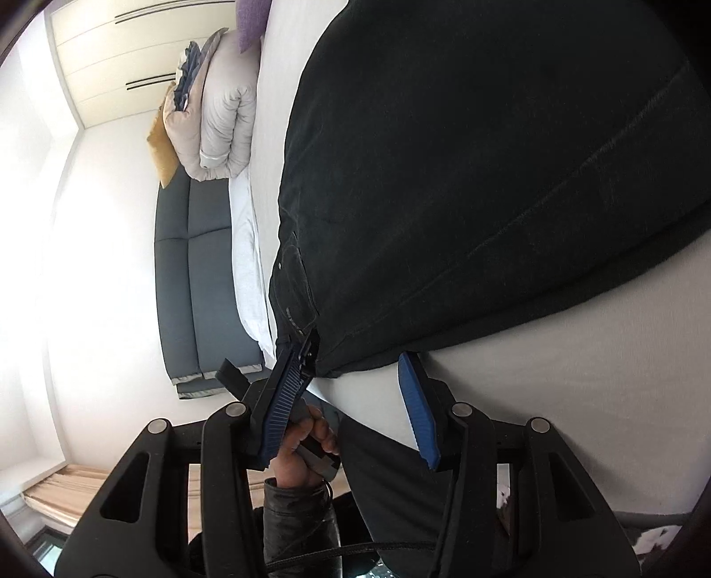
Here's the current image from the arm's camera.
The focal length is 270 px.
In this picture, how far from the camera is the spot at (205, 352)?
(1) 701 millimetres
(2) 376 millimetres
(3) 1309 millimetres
(3)
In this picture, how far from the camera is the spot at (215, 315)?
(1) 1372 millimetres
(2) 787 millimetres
(1)
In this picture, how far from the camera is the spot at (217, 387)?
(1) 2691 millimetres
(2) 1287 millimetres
(2)
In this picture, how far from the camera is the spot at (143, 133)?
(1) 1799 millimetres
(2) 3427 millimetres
(1)
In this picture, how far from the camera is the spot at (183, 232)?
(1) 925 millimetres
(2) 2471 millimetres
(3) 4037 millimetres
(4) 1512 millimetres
(4)
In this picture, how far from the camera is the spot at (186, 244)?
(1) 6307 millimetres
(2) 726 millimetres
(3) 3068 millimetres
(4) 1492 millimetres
(4)
